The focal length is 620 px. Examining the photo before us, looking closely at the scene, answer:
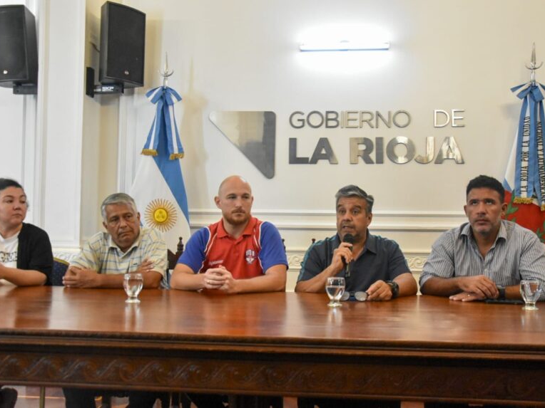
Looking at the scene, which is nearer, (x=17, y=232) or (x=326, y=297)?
(x=326, y=297)

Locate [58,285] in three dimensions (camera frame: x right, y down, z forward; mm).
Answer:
(-1097, 416, 3196)

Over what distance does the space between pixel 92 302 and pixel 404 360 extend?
3.93 ft

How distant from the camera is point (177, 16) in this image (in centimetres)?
477

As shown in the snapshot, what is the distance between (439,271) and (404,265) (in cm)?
16

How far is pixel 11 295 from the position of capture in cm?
243

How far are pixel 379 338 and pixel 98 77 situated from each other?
3611mm

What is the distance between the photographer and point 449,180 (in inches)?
176

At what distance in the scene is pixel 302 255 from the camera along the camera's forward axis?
4.55 m

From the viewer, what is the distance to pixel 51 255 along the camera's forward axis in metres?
3.05

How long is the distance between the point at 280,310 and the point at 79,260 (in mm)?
1333

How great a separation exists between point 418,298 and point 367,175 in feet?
7.02

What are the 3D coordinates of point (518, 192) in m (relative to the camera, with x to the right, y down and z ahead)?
(1.67, -0.08, 4.19)

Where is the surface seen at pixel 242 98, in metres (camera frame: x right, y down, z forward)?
(-0.23, -0.79, 4.69)

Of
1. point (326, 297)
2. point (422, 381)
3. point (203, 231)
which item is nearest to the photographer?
point (422, 381)

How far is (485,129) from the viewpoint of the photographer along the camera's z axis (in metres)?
4.45

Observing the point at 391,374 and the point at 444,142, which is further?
the point at 444,142

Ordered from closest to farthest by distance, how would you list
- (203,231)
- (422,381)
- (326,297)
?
(422,381)
(326,297)
(203,231)

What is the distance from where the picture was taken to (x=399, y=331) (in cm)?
163

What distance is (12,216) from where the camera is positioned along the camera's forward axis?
9.84 ft

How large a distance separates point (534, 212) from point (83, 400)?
10.1 ft

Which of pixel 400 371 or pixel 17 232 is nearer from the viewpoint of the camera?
pixel 400 371

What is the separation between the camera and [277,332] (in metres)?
1.58
